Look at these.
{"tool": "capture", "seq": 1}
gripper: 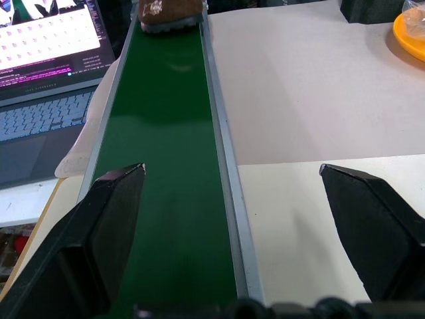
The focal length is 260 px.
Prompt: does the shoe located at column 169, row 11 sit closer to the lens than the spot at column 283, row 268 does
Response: No.

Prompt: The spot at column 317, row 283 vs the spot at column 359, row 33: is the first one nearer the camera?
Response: Yes.

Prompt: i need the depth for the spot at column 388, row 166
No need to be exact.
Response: 21 centimeters from the camera.

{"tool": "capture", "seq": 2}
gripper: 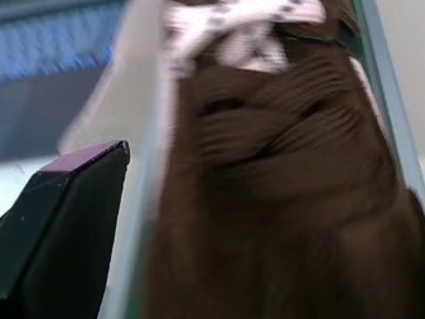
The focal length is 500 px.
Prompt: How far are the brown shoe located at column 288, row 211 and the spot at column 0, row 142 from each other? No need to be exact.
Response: The distance is about 38 centimeters.

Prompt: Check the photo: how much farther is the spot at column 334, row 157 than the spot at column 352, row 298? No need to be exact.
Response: Depth difference is 2 centimeters.

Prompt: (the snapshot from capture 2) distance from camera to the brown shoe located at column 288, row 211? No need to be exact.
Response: Depth: 12 centimeters.

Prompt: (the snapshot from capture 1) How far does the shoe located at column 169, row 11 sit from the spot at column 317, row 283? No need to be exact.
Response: 30 centimeters or so.

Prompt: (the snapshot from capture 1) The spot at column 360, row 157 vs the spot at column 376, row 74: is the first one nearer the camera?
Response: Yes.

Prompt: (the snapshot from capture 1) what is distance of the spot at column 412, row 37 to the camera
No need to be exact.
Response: The spot at column 412, row 37 sits about 31 centimeters away.

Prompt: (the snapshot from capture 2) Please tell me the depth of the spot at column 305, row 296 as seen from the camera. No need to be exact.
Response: 11 centimeters from the camera.

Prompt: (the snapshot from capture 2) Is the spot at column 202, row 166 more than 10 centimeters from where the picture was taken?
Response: Yes.

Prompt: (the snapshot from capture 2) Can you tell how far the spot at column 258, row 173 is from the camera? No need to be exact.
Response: 13 centimeters.

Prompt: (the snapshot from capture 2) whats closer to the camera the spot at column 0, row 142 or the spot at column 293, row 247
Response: The spot at column 293, row 247 is nearer the lens.

